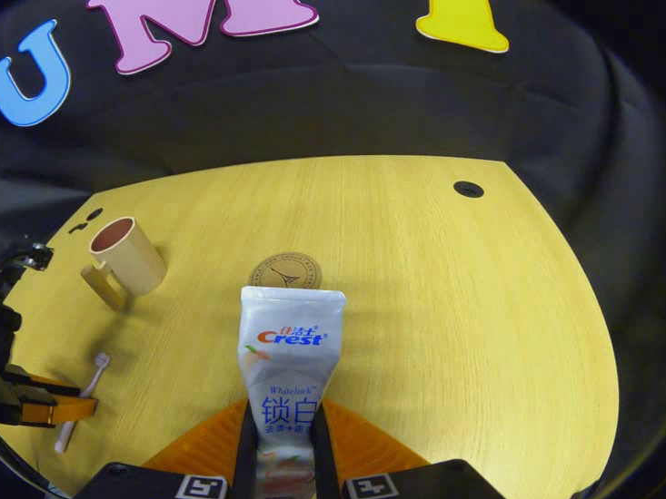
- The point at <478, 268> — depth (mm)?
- about 342 mm
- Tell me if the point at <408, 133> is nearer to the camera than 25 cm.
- no
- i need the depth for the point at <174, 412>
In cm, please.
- about 21.7 cm
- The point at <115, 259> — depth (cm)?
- about 29.2 cm
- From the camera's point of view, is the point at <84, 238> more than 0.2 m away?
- yes
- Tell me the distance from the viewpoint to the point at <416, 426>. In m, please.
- about 0.204 m
